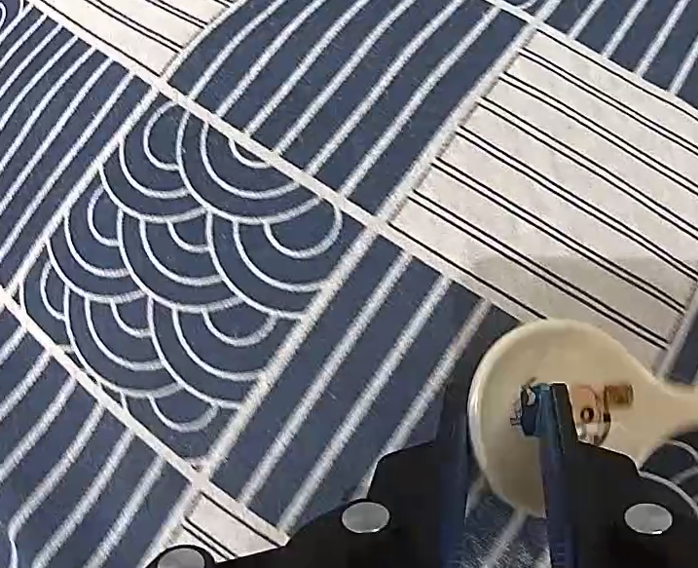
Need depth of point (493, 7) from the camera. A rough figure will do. 15 cm.
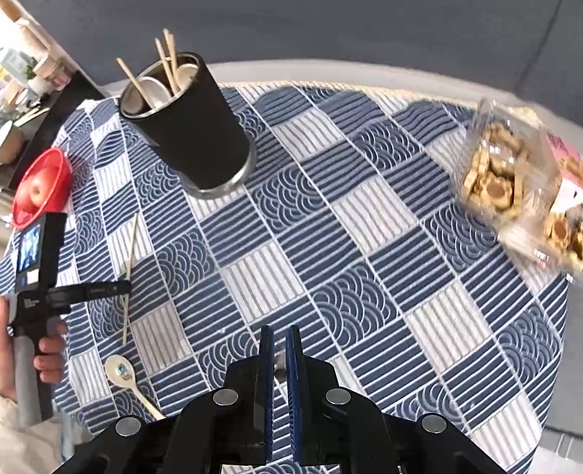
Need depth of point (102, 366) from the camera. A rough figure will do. 35 cm.
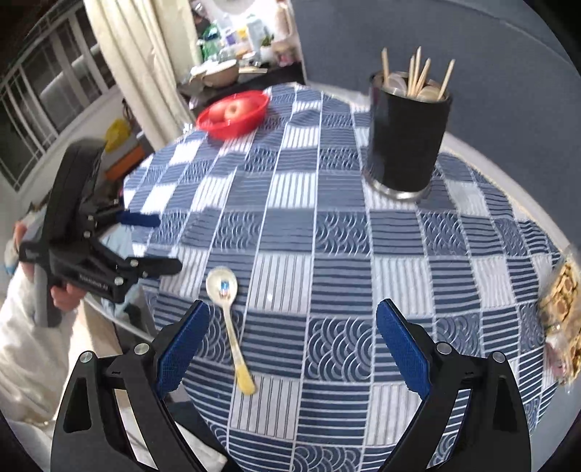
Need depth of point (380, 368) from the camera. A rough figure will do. 19 cm.
